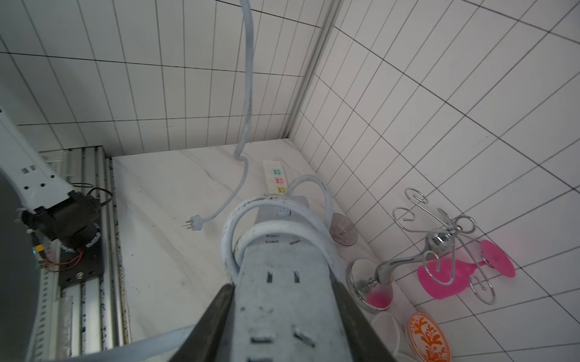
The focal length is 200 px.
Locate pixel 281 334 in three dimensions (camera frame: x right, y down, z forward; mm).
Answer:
(0, 50, 70)

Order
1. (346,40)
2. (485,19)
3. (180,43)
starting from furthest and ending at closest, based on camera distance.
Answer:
1. (346,40)
2. (180,43)
3. (485,19)

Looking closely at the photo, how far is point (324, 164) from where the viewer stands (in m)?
0.869

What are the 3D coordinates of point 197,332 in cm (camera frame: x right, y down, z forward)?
(-2.8, 4.7, 6.8)

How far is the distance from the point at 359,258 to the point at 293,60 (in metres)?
0.715

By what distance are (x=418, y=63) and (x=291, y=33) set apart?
409mm

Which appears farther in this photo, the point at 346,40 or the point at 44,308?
the point at 346,40

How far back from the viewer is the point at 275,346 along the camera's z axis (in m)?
0.066

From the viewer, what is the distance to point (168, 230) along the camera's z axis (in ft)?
1.821

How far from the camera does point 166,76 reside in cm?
59.8

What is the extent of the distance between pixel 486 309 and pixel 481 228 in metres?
0.180

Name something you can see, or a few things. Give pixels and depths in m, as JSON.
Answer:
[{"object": "power strip", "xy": [282, 319], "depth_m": 0.075}, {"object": "plug", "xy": [196, 223], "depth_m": 0.579}]

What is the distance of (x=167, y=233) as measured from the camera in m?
0.547

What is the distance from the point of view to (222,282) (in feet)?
1.684

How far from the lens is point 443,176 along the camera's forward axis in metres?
0.520

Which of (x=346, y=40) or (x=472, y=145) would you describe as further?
(x=346, y=40)

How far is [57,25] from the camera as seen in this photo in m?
0.428

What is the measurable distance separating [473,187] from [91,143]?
1.057 meters
